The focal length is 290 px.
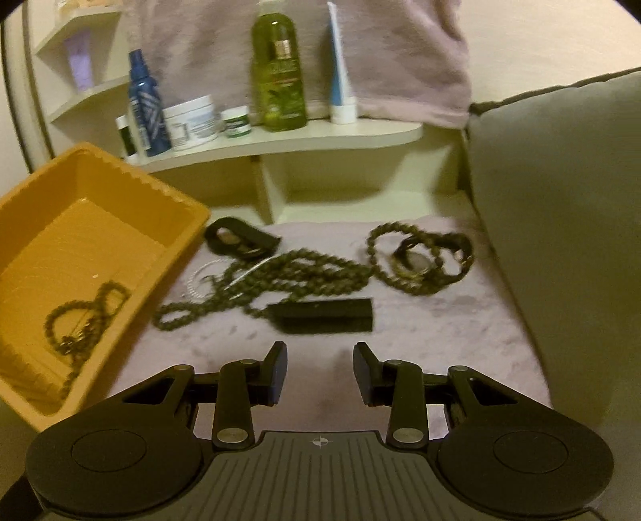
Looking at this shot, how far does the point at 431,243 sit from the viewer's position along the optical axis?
0.201m

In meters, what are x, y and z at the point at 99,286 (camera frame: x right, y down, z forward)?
(-0.220, 0.011, 0.241)

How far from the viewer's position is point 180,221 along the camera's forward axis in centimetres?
29.7

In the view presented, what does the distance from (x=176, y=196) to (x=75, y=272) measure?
0.139 metres

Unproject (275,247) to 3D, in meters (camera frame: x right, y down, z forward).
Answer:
(-0.040, -0.026, 0.276)

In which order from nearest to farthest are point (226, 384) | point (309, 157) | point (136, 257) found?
point (226, 384)
point (136, 257)
point (309, 157)

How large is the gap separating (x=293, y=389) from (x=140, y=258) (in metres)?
0.230

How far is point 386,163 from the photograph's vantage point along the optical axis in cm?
35.0

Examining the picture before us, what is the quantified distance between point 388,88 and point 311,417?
0.318 metres

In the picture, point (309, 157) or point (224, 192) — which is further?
point (224, 192)

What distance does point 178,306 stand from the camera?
0.236 m

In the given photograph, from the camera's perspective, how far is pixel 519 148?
17.7 centimetres

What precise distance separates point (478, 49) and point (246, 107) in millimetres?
293

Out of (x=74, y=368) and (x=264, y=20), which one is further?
(x=264, y=20)

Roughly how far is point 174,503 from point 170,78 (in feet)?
1.385

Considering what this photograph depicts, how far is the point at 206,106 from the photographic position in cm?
28.7

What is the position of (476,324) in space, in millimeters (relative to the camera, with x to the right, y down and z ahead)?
(113, 35, 192)

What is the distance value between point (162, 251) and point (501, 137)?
0.362 metres

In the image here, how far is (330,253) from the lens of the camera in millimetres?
273

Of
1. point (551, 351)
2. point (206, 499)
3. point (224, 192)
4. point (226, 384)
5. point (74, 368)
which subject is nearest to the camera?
point (206, 499)

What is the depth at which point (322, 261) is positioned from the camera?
25.5cm

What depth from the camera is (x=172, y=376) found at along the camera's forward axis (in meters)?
0.079

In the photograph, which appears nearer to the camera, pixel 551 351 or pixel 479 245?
pixel 551 351
